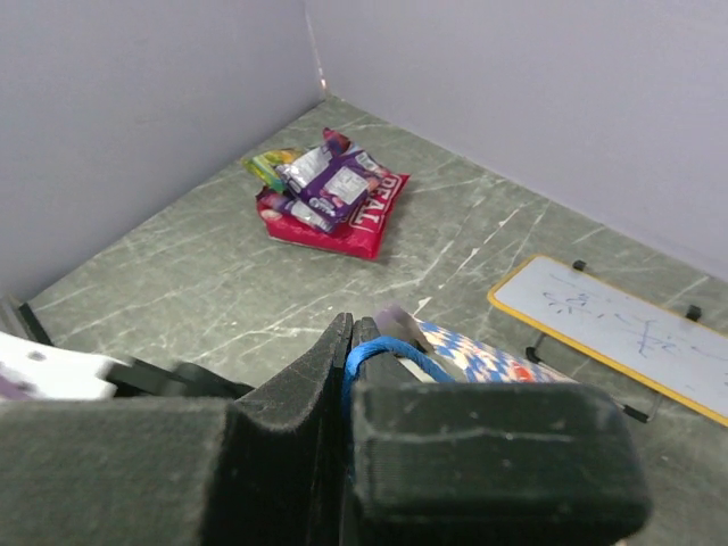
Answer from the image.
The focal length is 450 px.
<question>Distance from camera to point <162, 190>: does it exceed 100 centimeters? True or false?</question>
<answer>False.</answer>
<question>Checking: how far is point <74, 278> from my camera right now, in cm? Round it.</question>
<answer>Roughly 75 centimeters.</answer>
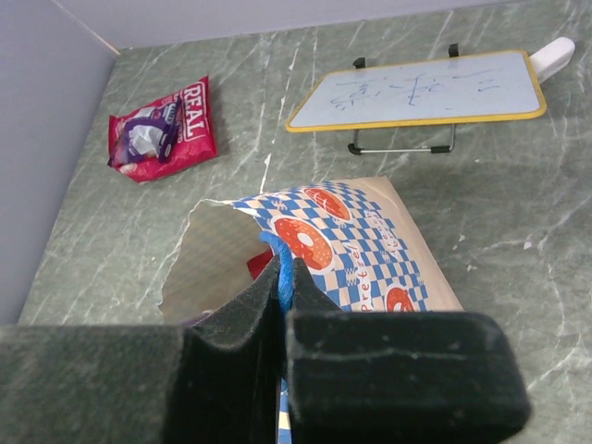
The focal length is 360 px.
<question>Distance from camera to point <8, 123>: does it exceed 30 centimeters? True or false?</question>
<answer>True.</answer>
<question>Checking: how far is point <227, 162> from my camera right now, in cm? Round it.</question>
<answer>Roughly 67 centimeters.</answer>
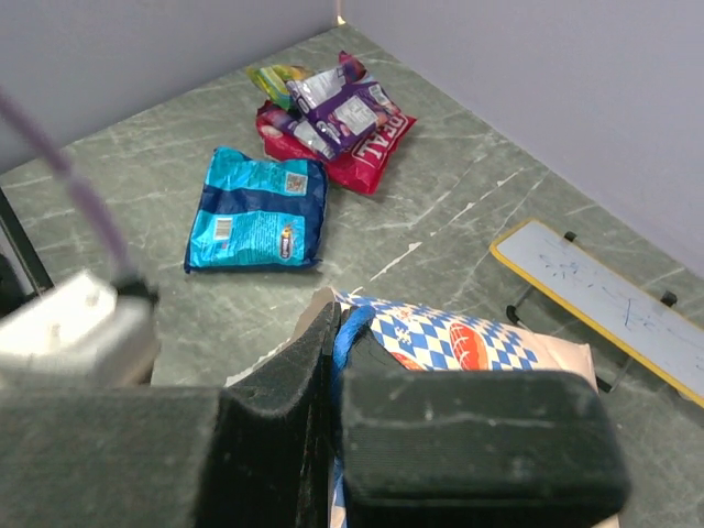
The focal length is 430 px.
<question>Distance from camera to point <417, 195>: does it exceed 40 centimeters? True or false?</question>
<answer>True.</answer>
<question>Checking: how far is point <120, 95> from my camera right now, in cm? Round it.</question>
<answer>Roughly 73 centimeters.</answer>
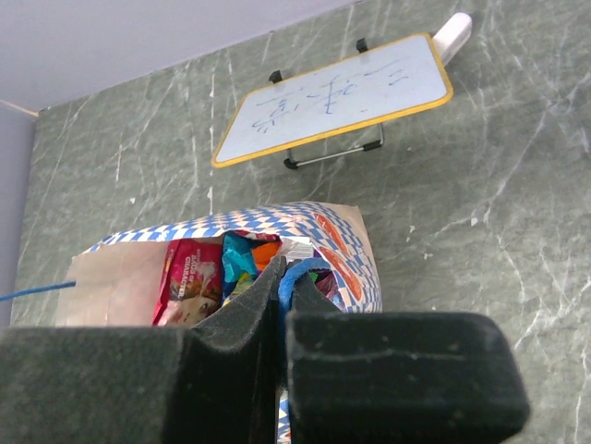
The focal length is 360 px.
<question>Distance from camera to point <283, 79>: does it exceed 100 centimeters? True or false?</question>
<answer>False.</answer>
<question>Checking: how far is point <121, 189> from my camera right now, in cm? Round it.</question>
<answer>Roughly 71 centimeters.</answer>
